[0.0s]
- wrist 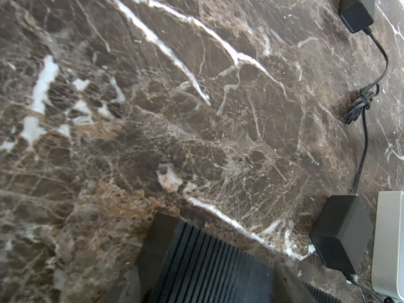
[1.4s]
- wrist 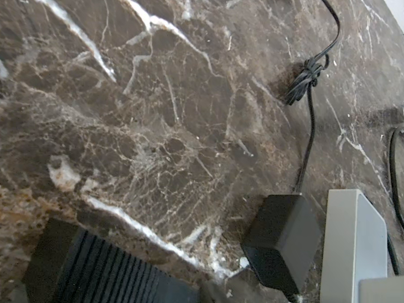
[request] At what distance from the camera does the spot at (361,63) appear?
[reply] 460 mm.
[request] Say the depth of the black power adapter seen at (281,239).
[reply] 209 mm.
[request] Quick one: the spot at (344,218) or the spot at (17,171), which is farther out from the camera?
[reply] The spot at (344,218).
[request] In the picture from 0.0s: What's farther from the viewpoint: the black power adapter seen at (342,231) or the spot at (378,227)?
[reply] The spot at (378,227).
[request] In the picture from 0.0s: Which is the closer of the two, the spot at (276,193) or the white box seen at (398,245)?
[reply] The spot at (276,193).
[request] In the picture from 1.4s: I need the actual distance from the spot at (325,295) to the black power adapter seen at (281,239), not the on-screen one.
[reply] 108 mm.
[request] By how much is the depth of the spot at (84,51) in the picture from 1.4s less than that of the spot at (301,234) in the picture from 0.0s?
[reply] 54 mm.
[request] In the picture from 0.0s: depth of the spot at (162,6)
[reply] 148 mm.
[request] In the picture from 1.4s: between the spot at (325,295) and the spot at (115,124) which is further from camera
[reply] The spot at (325,295).
